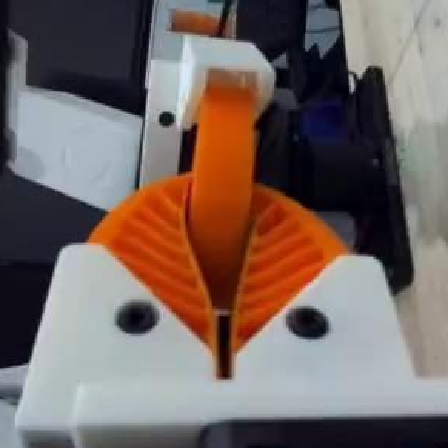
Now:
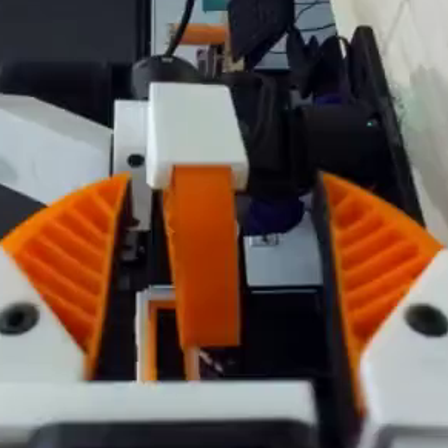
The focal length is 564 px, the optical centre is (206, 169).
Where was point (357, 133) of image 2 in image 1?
[359, 168]
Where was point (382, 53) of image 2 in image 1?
[390, 95]
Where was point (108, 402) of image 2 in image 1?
on the gripper
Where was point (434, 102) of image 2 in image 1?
[435, 154]
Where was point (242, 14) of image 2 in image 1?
[252, 20]
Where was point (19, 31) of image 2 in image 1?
out of view
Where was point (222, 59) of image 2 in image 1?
hidden
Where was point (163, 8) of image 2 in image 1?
out of view
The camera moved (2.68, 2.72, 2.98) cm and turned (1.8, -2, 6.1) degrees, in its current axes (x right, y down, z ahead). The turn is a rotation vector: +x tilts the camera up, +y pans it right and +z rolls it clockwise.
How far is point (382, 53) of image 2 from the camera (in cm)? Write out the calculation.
Same point in image 1: (390, 95)
Lens distortion: small
Corrected for the turn = (390, 95) rotated by (-1.8, 2, -6.1) degrees = (403, 92)
Parallax in y = 92 - 53 = 39 px
Pixels from centre = 92 - 169 = -77 px
Depth = (focal length × move down - pixels from centre × move ahead) / parallax = (564 × 2.72 - (-77) × 2.98) / 39 = (1534.08 - (-229.46)) / 39 = 1763.54 / 39 = 45.2 cm
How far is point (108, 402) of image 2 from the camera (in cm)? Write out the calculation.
Same point in image 1: it moves with the camera, so can't triangulate
Estimated depth ≈ 9.0 cm
